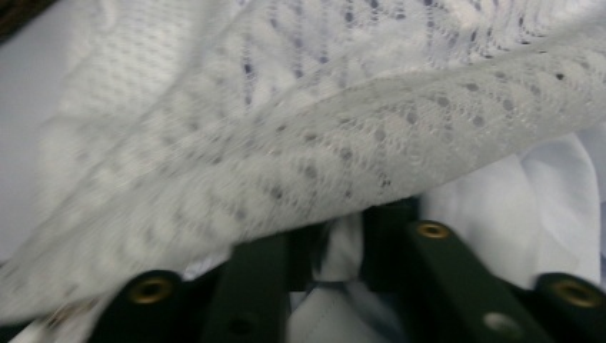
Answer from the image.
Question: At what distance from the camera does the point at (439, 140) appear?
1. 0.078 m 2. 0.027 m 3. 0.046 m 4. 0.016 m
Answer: 1

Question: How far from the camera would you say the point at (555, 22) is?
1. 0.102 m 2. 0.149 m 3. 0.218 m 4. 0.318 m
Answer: 1

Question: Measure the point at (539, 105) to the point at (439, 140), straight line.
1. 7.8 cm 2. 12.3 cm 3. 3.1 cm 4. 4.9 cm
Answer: 3

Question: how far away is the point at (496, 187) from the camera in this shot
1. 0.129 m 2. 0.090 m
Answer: 2

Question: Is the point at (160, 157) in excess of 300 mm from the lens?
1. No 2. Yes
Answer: 1

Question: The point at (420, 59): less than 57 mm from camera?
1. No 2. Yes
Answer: 1

